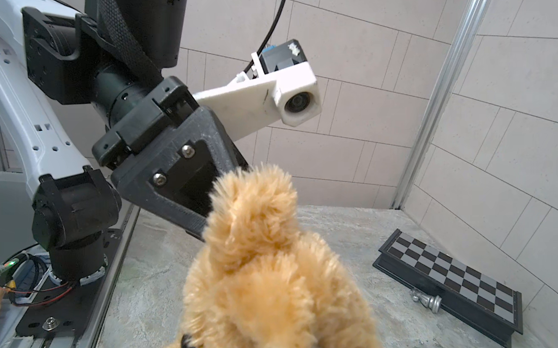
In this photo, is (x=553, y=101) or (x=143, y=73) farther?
(x=553, y=101)

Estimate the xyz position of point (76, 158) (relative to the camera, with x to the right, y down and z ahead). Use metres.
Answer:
(-0.251, -0.017, 0.357)

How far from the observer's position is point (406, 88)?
76.6 centimetres

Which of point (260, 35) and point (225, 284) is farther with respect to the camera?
point (260, 35)

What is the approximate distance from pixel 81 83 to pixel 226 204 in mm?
210

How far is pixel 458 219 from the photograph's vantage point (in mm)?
696

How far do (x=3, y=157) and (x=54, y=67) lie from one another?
565 mm

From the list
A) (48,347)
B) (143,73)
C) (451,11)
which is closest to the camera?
(143,73)

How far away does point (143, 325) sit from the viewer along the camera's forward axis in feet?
1.218

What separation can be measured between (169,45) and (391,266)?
0.528 m

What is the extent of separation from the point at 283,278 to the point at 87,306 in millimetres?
398

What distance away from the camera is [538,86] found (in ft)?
1.854

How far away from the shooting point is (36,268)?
40.7 centimetres

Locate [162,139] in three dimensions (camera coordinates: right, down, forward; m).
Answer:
(-0.066, -0.018, 0.163)

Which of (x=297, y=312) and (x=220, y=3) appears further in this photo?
(x=220, y=3)

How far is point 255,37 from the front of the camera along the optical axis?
2.122 ft

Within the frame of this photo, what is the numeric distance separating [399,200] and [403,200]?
1.4 centimetres

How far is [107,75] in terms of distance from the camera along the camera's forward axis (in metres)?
0.231

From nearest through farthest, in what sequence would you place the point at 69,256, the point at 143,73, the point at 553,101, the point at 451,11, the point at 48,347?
the point at 143,73 → the point at 48,347 → the point at 69,256 → the point at 553,101 → the point at 451,11

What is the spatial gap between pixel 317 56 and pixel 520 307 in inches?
24.67

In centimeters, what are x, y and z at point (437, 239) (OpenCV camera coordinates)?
(42.7, 16.7, 74.5)

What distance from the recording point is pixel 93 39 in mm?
232

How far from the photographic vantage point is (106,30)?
0.208 meters
